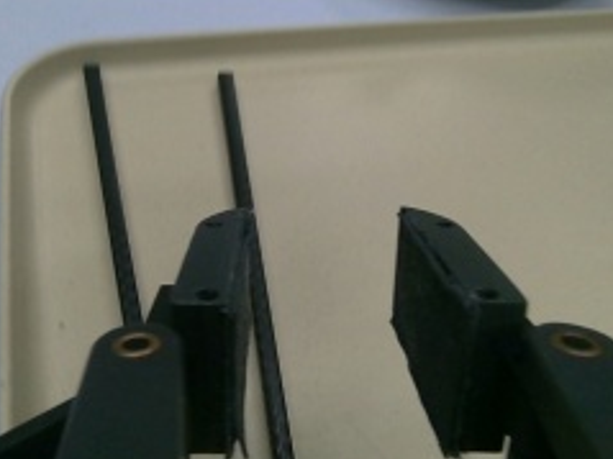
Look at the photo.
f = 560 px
| lens-to-spot at pixel <75, 142> distance | 19 centimeters |
| the spot at pixel <455, 121> depth | 23 centimeters |
| the spot at pixel <424, 393> distance to camera | 9 centimeters |
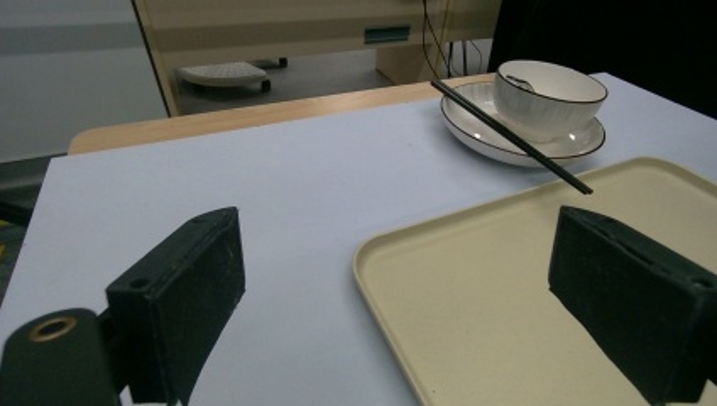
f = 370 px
| lens-to-spot at pixel <261, 232> distance | 30 centimeters |
| the spot at pixel <306, 132> depth | 42 centimeters |
| the spot at pixel <239, 323> distance to camera | 24 centimeters |
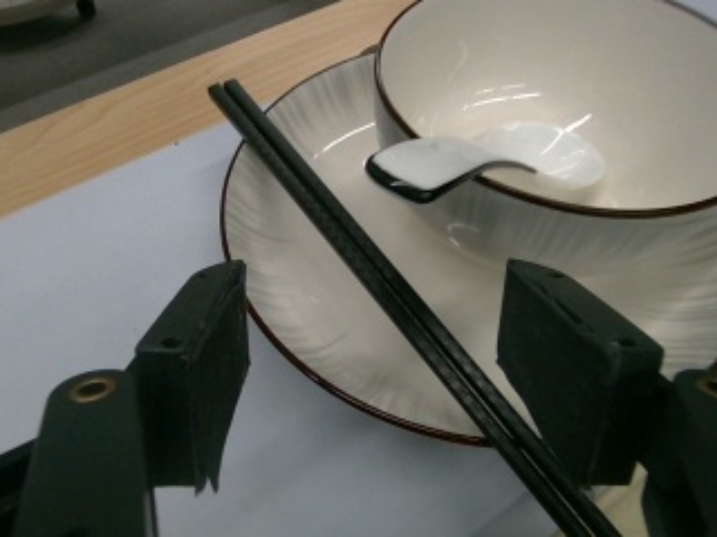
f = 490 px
| lens-to-spot at pixel <624, 57> distance | 18 centimeters |
| the spot at pixel <382, 229> depth | 20 centimeters |
| the spot at pixel <202, 27> distance to camera | 134 centimeters |
